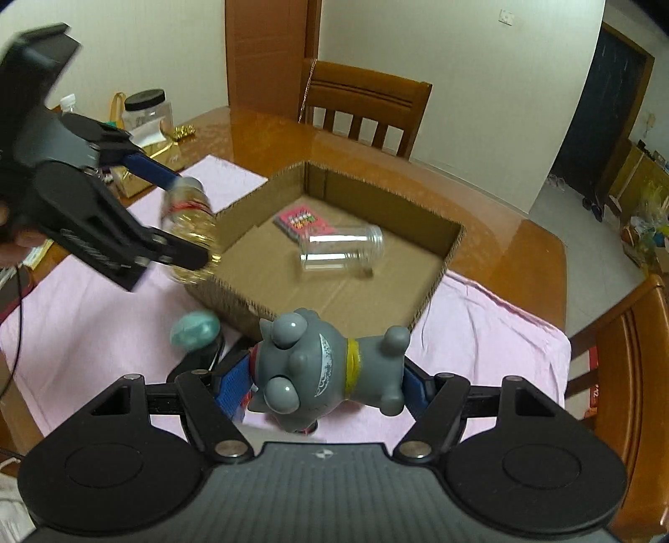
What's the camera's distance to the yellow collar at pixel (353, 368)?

11.7 centimeters

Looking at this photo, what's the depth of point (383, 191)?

40.0 centimeters

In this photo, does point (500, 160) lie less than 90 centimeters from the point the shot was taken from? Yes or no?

no

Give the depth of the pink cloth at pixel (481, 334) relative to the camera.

34.5 centimeters

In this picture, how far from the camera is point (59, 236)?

10.4 centimeters

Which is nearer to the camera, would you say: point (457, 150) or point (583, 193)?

point (457, 150)

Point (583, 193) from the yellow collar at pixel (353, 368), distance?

378.3 centimeters

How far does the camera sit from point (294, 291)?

35.3 centimeters

